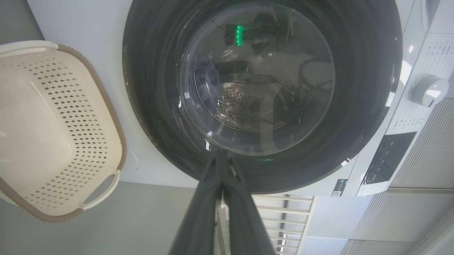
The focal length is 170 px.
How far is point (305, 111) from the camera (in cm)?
33.6
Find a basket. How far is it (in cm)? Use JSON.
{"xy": [53, 128], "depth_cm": 38.7}
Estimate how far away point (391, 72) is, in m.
0.248
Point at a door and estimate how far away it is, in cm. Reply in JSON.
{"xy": [358, 106], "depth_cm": 27.6}
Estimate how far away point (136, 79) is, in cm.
31.5
